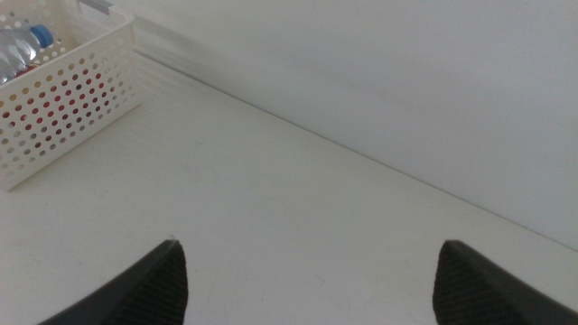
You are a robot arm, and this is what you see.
**what is distance of the point at (122, 119) to the camera**
Roughly 623 millimetres.

**Tell me the distance from the camera to the point at (281, 189).**
It's 578 millimetres away.

**Between the point at (554, 273) and the point at (485, 32), what's closest to the camera?**
The point at (485, 32) is closer.

